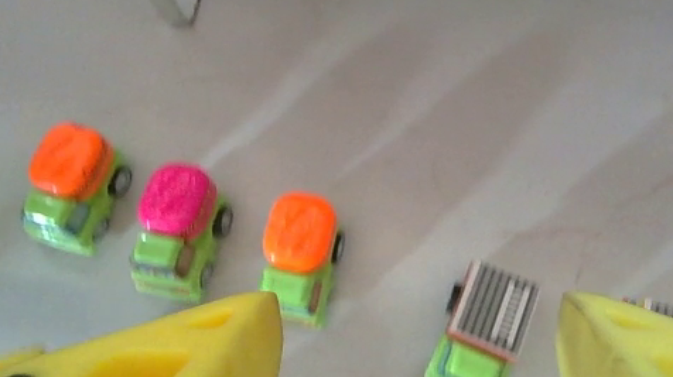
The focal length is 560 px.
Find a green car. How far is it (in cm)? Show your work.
Position in the image: (78, 172)
Edge pixels: (45, 243), (100, 134)
Size in the image = √((100 - 45)² + (243 - 134)²) = 122 px
Real size ≈ 5.3 cm
Depth = focal length · real size / size in the image = 560 · 5.3 / 122 = 24.3 cm
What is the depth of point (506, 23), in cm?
28.7
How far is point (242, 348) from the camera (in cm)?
7.6
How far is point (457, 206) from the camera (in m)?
0.25
